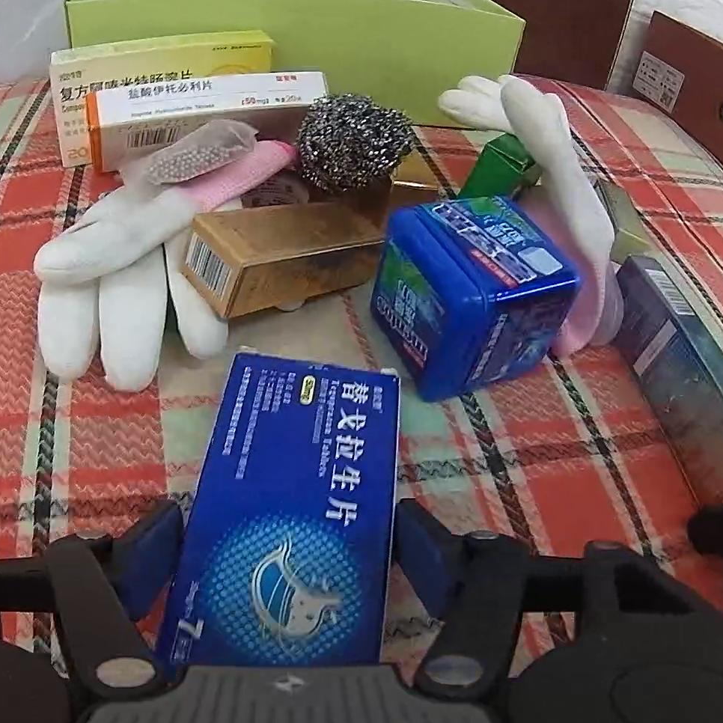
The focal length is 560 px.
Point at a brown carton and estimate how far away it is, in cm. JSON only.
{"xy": [287, 254], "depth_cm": 19.2}
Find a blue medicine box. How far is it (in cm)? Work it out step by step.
Location: (296, 511)
Edge pixels: (192, 505), (391, 531)
Apparent size = sqrt((391 - 192)**2 + (531 - 505)**2) = 201 px
Physical size ~ 5.2 cm
Distance from the camera = focal length * physical size / apparent size = 560 * 5.2 / 201 = 14.5 cm
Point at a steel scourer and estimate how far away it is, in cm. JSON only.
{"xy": [354, 141], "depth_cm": 21.4}
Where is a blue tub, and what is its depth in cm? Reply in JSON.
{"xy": [475, 295], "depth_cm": 16.5}
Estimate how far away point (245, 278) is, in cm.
18.3
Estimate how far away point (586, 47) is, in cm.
45.2
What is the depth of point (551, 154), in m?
0.195
